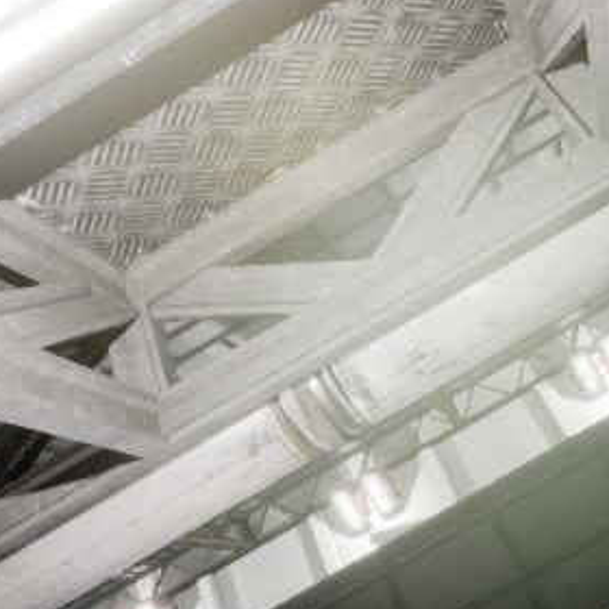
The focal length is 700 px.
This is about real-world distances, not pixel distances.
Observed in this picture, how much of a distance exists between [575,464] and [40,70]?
1135cm

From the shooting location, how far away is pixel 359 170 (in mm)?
2754

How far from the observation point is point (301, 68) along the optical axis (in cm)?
244

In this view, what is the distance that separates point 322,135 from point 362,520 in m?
20.7

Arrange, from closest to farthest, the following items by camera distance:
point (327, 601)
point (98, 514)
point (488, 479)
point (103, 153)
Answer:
point (103, 153)
point (98, 514)
point (327, 601)
point (488, 479)

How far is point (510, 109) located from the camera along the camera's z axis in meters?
2.61

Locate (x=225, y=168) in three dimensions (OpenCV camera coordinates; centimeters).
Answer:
(-31, -55, 276)

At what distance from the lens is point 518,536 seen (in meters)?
11.5

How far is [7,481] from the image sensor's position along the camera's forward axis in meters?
2.96

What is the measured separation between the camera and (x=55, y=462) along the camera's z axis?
9.42 ft

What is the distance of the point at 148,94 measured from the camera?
2317mm

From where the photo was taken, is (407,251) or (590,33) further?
(407,251)

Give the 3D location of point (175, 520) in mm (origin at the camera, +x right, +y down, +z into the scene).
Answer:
(-479, 795, 2917)

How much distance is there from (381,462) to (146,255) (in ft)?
67.9

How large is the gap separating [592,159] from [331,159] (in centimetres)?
104

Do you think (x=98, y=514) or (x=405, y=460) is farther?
(x=405, y=460)

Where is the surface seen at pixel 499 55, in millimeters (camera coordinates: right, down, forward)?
(803, -1028, 2681)

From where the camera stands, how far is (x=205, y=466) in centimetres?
282

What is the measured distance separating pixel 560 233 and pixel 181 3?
1.57 meters

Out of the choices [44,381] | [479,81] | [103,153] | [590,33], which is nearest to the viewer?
[590,33]

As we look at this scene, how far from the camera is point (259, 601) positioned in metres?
23.1

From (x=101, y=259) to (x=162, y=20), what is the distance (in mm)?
1393

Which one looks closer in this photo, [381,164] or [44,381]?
[44,381]
